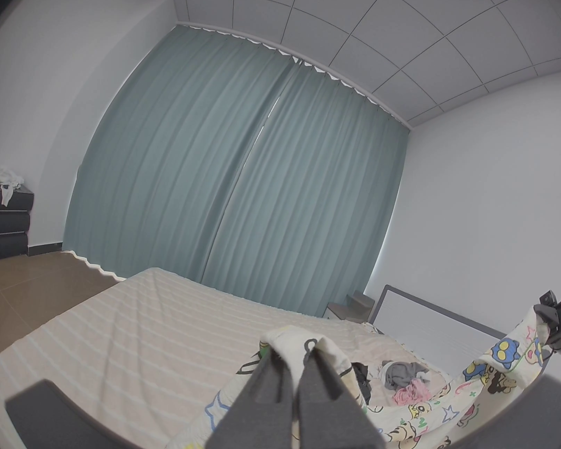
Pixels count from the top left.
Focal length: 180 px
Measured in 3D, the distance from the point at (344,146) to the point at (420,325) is 6 ft.
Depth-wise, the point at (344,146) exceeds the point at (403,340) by 2 ft.
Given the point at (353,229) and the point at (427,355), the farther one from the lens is the point at (353,229).
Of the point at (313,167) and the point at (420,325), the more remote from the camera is the point at (313,167).
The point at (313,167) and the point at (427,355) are 6 ft apart.
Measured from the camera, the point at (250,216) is 5 ft away.
